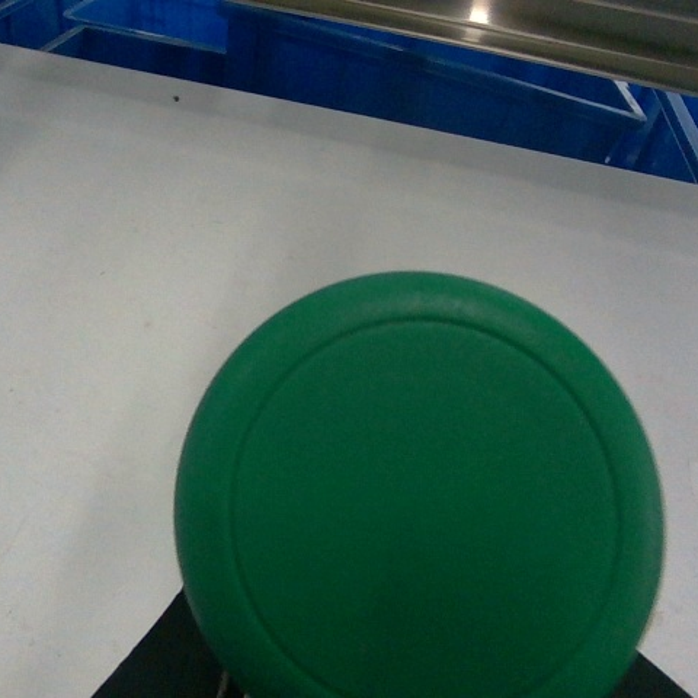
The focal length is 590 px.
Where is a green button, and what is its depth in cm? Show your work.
Pixel: (420, 495)
Opposite edges: (176, 484), (659, 484)
Span in the image = 659 - 176 = 483 px
Actual span ~ 5.8 cm
Depth = focal length * actual span / span in the image = 590 * 5.8 / 483 = 7.1 cm
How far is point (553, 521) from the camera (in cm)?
6.6
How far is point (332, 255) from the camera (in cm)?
34.5
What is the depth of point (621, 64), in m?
0.329
